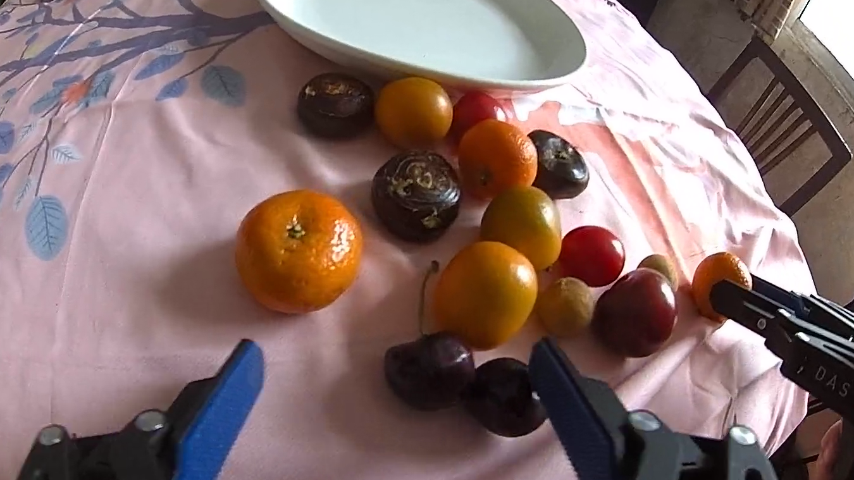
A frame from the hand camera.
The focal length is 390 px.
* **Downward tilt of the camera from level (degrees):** 55 degrees
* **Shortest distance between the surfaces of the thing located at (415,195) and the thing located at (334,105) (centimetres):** 3.1 centimeters
